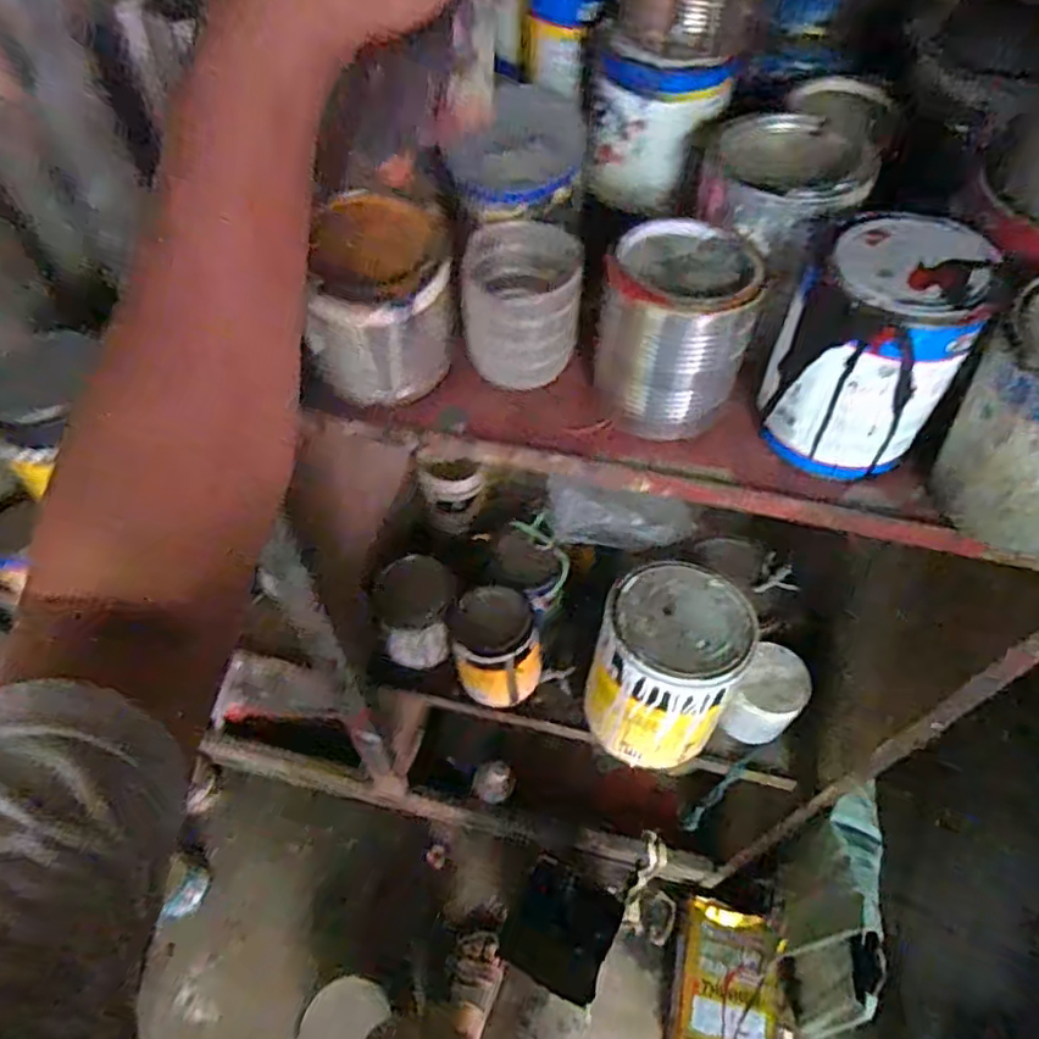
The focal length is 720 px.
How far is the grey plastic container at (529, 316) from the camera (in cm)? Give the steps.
Edges: (521, 219), (521, 392)
Real span ~ 12.3 cm
Apparent span = 392 - 219 = 173 px
Depth = focal length * real span / apparent span = 720 * 12.3 / 173 = 51.2 cm
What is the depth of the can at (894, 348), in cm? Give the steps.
Edges: (948, 218), (796, 469)
Real span ~ 18.6 cm
Apparent span = sqrt((948 - 796)**2 + (469 - 218)**2) = 293 px
Depth = focal length * real span / apparent span = 720 * 18.6 / 293 = 45.7 cm
